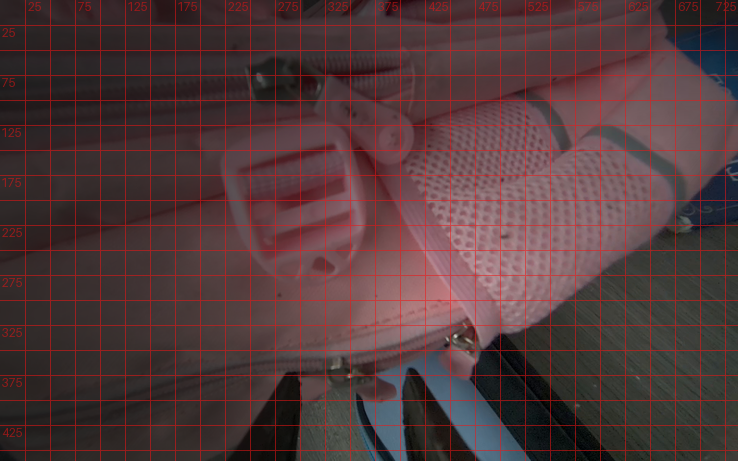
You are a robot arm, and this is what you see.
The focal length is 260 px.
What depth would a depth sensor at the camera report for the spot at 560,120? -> Approximately 9 cm.
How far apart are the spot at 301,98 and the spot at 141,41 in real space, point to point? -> Close to 4 cm.
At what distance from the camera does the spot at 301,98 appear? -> It's roughly 7 cm from the lens.
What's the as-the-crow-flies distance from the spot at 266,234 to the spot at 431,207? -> Estimated: 5 cm.
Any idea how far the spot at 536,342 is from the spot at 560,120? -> It comes to 16 cm.
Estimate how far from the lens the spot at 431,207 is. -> The camera is 8 cm from the spot at 431,207.
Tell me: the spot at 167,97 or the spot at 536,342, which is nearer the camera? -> The closer one is the spot at 167,97.
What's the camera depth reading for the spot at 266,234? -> That's 7 cm.
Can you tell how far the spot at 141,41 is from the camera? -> The camera is 6 cm from the spot at 141,41.
